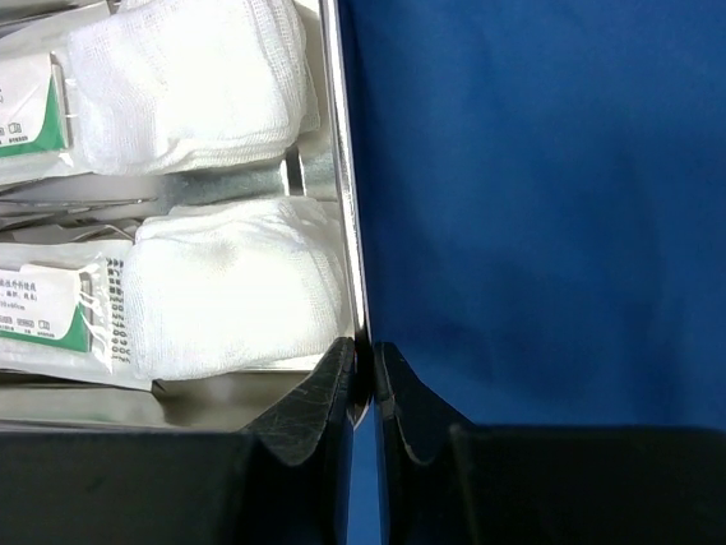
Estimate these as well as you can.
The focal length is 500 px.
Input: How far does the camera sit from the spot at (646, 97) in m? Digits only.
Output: 0.147
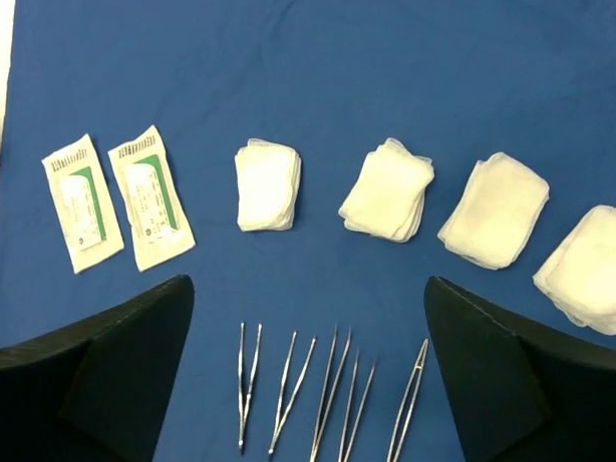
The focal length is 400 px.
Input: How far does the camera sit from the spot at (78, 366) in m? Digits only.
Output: 0.077
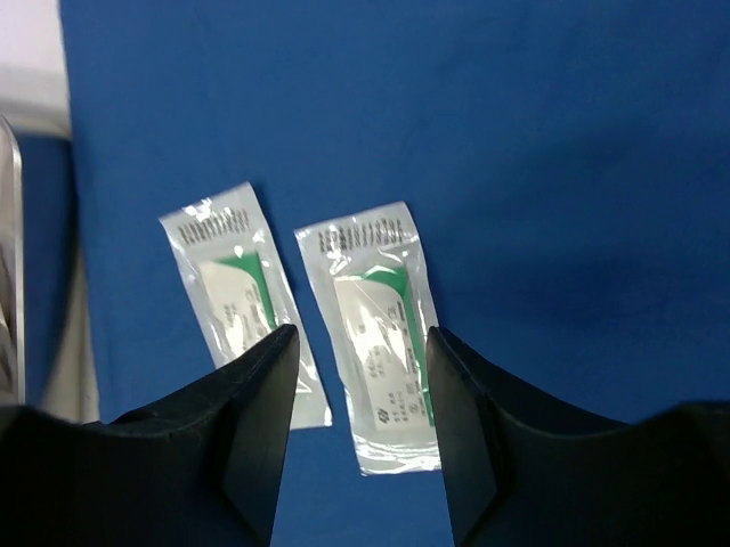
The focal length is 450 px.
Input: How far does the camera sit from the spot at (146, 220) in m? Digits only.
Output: 0.246
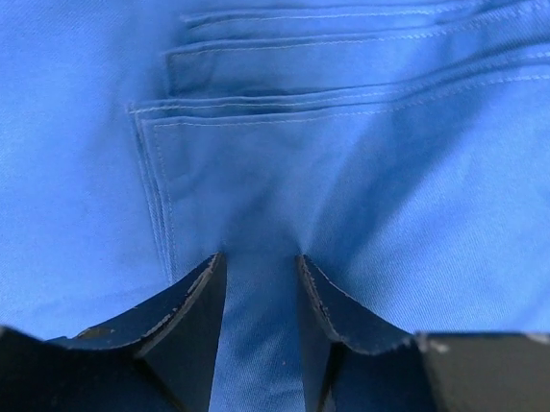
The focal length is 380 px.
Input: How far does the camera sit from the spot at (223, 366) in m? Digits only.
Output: 0.155
